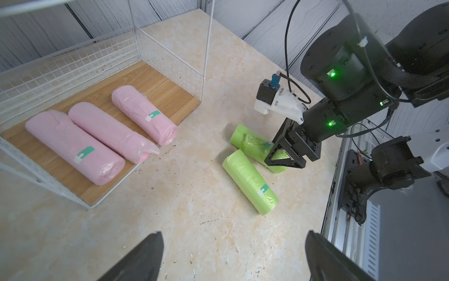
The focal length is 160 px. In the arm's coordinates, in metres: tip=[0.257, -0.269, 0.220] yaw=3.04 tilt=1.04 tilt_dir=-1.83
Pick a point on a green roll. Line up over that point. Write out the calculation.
Green roll: pixel (237, 165)
Going straight down, the gripper lands at: (196, 247)
Offset right in the image: about 0.061 m
Offset up in the image: about 0.131 m
Image right, in the arm's axes = (cos(yaw), sin(yaw)) = (cos(3.04), sin(3.04)) = (-0.995, 0.101)
Image up, in the arm's axes = (-sin(yaw), cos(yaw)) = (-0.101, -0.995)
Move = offset right * image right + offset up * image up = 0.061 * (-0.995, 0.101) + 0.131 * (-0.101, -0.995) = (-0.074, -0.124) m
New position = tip + move = (0.257, -0.269) + (-0.074, -0.124) = (0.183, -0.393) m
Length of the move = sqrt((-0.074)^2 + (-0.124)^2) = 0.144 m
Lined up to begin with (within 0.02 m)? 0.144 >= 0.02, so no
